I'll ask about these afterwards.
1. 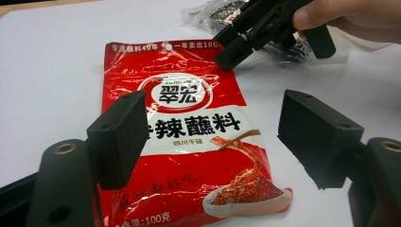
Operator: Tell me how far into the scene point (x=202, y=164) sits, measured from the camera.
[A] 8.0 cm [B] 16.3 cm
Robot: B
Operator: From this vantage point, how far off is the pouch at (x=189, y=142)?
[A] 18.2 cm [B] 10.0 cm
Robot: A
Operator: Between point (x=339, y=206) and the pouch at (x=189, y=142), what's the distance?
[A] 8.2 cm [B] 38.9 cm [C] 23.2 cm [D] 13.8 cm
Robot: D
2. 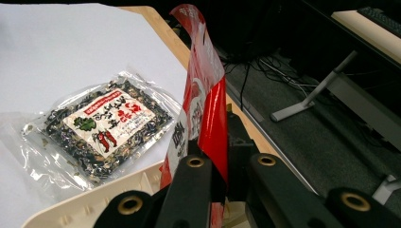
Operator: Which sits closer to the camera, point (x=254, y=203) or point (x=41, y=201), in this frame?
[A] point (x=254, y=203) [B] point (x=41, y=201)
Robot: A
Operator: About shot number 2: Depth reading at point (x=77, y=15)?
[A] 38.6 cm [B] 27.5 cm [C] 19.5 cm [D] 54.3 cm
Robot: D
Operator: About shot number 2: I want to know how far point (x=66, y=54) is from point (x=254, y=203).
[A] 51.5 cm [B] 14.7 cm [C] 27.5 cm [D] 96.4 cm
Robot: A
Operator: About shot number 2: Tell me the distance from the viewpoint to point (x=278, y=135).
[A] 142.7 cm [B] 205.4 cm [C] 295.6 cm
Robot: A
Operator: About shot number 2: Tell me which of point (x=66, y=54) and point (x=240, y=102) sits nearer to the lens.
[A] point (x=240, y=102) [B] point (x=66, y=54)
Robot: B
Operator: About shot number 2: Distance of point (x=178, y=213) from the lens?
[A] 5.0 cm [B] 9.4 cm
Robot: A
